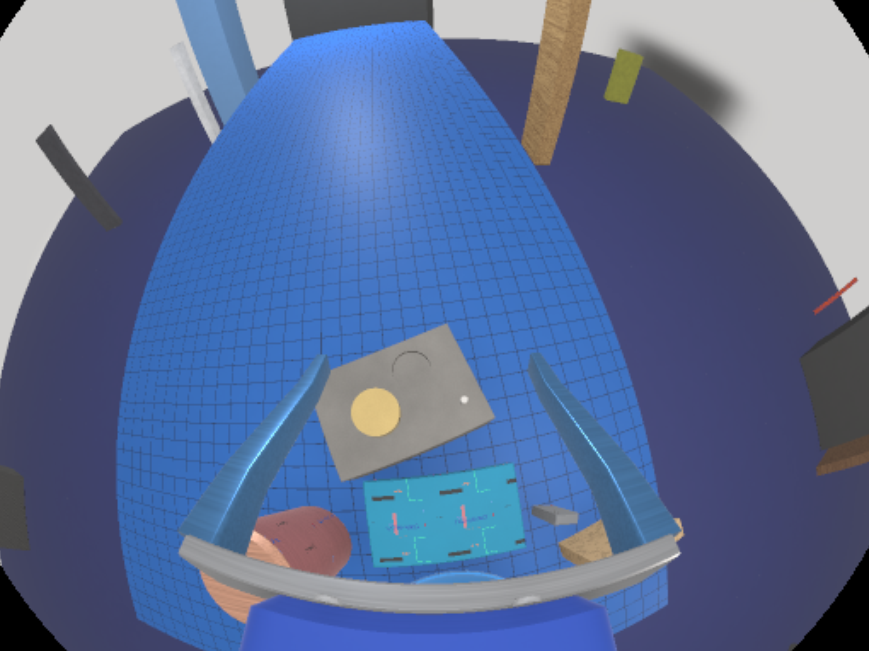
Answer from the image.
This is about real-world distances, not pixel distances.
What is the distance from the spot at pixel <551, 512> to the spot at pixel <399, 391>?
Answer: 6 inches.
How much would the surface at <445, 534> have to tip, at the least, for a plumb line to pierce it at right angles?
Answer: 0°.
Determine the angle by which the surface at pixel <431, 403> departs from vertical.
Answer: 90°.
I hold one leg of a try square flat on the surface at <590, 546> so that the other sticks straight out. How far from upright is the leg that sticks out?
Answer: 90°.
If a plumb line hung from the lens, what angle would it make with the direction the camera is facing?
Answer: 25°.
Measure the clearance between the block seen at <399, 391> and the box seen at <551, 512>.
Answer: 3 inches.
